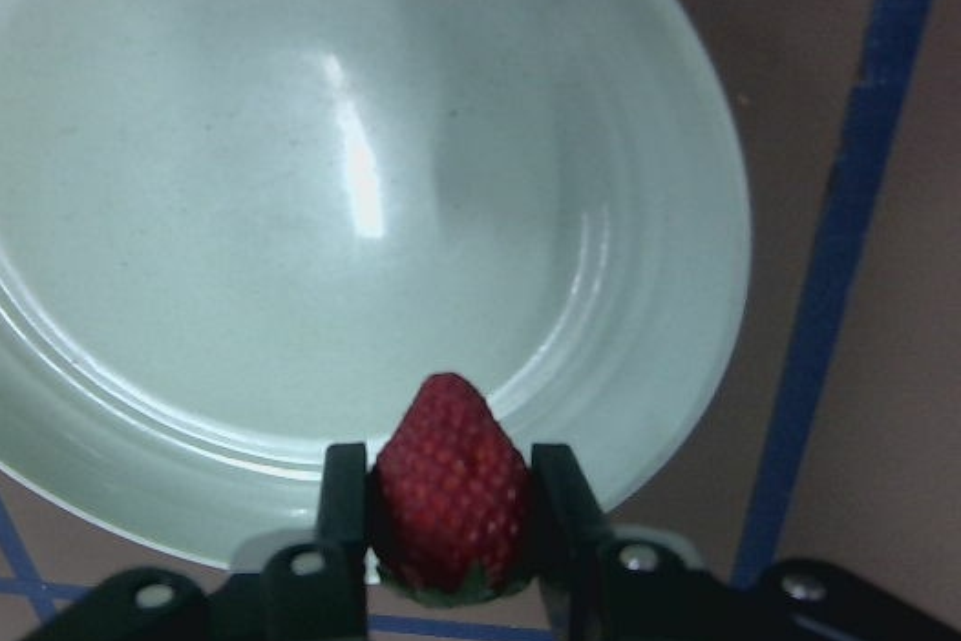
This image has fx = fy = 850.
[request] how long is the strawberry
Answer in cm.
[reply] Around 4 cm
[request] Give me the range from the camera to the plate. Answer in cm.
[reply] Around 18 cm
[request] Check whether the width of the strawberry is under 1 cm.
[reply] No
[request] At what distance from the camera does the strawberry appear, in cm?
[reply] Around 13 cm
